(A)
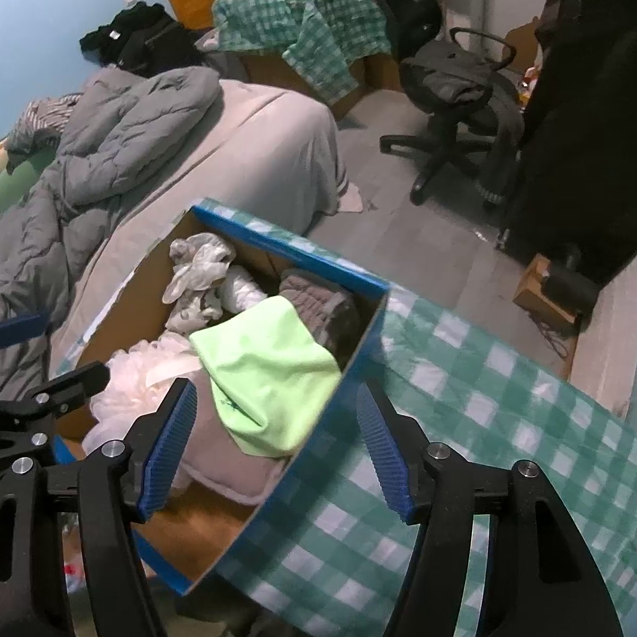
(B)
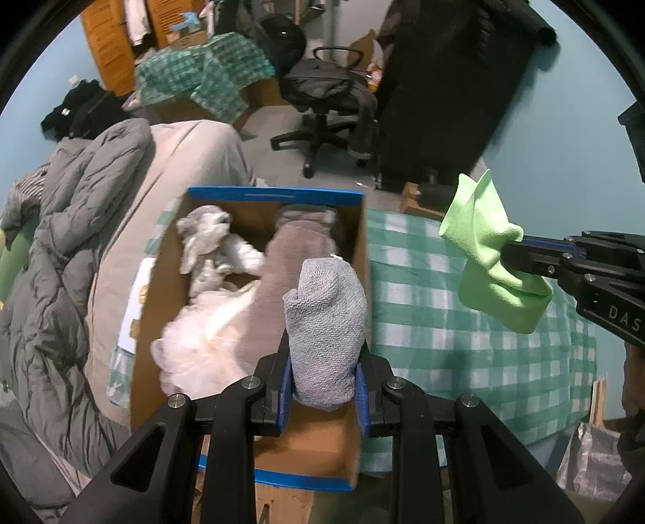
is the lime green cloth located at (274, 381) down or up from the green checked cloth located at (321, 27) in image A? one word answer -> down
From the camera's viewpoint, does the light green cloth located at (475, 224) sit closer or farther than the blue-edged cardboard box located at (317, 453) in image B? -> closer
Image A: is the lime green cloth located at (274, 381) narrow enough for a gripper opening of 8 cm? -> no
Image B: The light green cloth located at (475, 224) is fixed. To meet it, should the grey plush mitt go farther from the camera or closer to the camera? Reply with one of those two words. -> farther
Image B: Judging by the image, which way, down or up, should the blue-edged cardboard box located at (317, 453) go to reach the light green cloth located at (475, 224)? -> up
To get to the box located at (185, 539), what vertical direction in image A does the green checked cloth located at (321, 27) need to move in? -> down
